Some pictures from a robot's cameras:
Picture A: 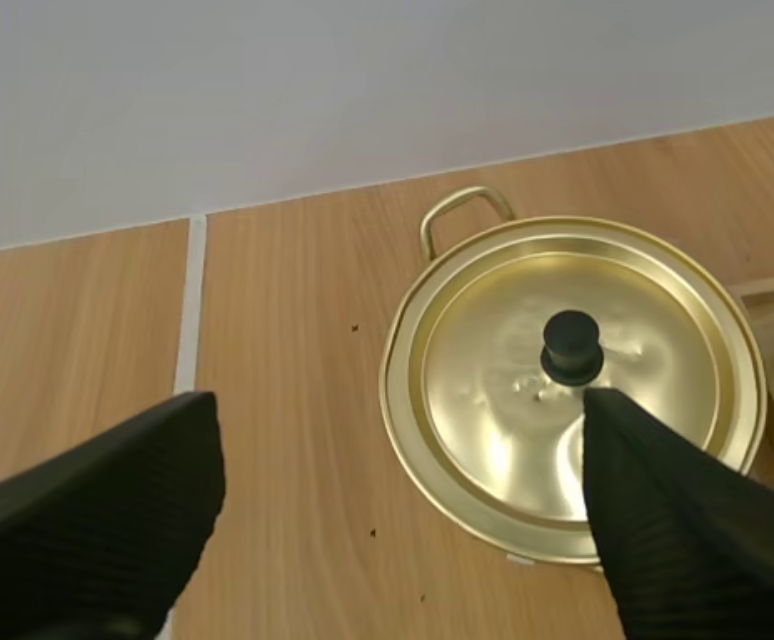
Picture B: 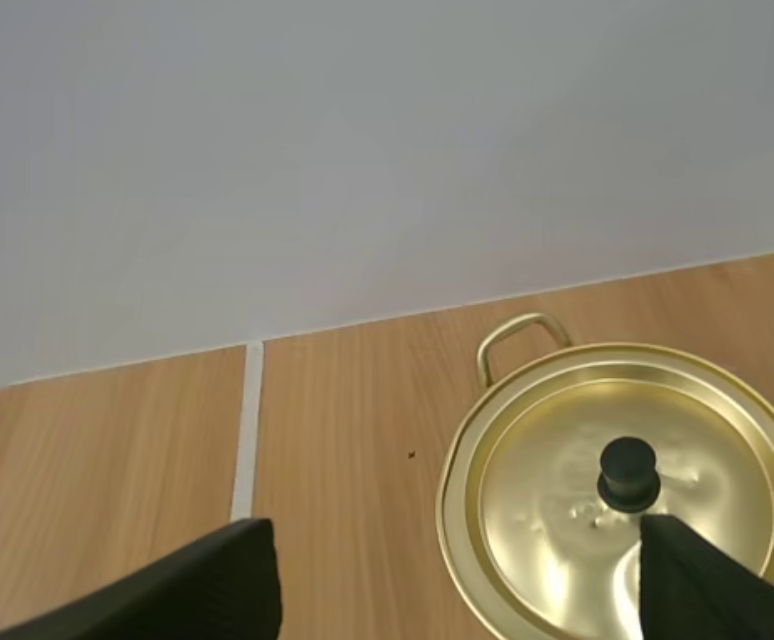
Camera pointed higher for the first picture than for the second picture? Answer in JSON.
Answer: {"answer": "no"}
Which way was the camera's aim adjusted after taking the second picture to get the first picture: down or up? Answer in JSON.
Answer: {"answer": "down"}
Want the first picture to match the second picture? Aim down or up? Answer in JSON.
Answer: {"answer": "up"}
